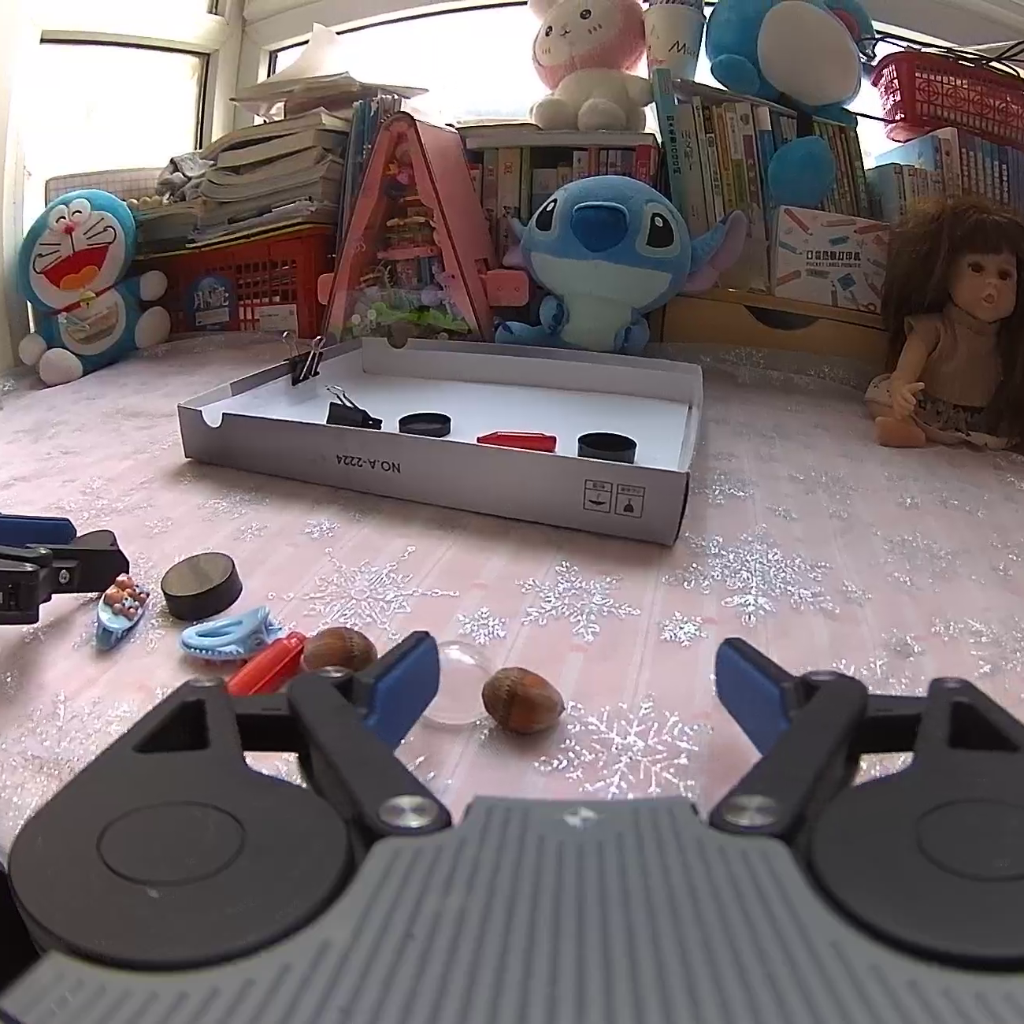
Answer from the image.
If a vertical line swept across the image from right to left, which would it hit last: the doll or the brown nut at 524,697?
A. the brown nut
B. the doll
A
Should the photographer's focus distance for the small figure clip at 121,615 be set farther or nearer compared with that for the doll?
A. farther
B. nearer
B
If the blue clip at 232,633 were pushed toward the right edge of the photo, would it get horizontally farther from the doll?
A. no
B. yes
A
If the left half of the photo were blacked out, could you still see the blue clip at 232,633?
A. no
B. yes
A
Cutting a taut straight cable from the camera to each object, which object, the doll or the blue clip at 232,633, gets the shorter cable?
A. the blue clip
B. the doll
A
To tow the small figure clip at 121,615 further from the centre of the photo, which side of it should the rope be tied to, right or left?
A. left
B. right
A
